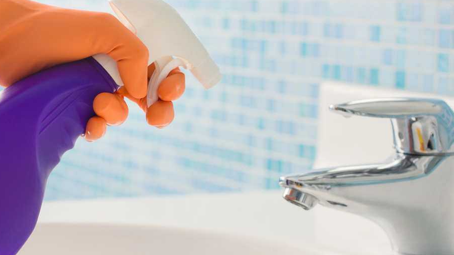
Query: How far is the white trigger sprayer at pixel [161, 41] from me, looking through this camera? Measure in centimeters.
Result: The white trigger sprayer at pixel [161, 41] sits about 82.2 cm away.
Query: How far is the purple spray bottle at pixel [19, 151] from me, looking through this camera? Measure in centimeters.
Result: The purple spray bottle at pixel [19, 151] sits about 75.3 cm away.
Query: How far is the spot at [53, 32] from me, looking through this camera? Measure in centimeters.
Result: The spot at [53, 32] sits about 80.3 cm away.
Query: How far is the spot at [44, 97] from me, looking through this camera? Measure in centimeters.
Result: The spot at [44, 97] sits about 77.3 cm away.
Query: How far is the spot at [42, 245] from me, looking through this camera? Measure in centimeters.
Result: The spot at [42, 245] sits about 95.9 cm away.
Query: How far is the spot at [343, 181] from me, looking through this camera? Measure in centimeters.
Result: The spot at [343, 181] sits about 83.2 cm away.
